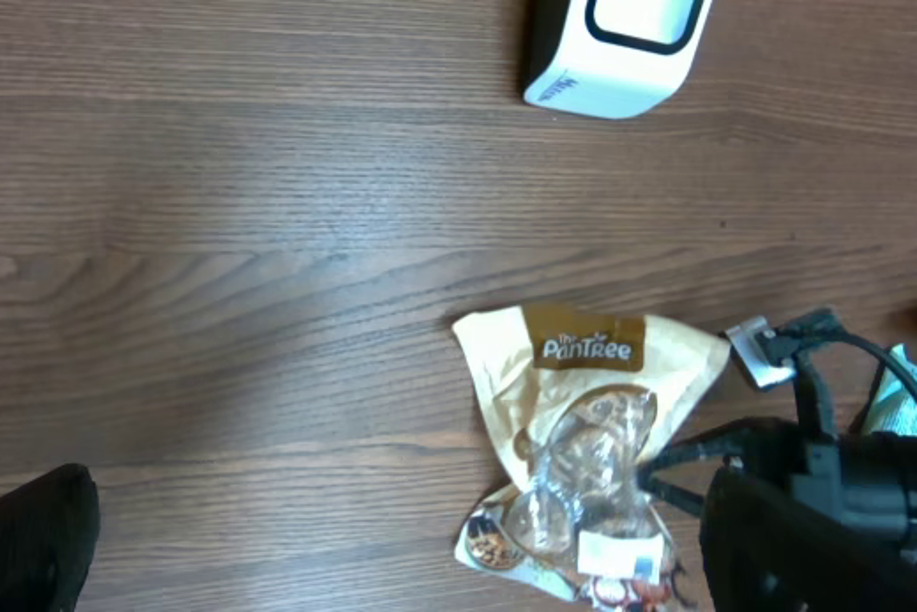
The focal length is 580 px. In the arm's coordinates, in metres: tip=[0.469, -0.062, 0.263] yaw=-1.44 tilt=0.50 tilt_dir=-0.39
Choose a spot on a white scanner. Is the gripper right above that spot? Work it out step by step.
White scanner: at (619, 22)
Spot straight below the gripper: (276, 336)
Error right in the image ~ 0.186 m
Error up in the image ~ 0.184 m
Image right, in the arm's axes = (cos(yaw), sin(yaw)) = (cos(-1.44), sin(-1.44)) = (0.130, -0.991)
Image up, in the arm's axes = (-sin(yaw), cos(yaw)) = (0.991, 0.130)
Move = error right * image right + error up * image up = 0.186 * (0.130, -0.991) + 0.184 * (0.991, 0.130) = (0.207, -0.160) m
Target = tip + move = (0.469, -0.062) + (0.207, -0.160) = (0.676, -0.222) m
Distance to move = sqrt(0.207**2 + (-0.160)**2) = 0.262 m
Lined up (within 0.02 m)? 0.262 >= 0.02, so no
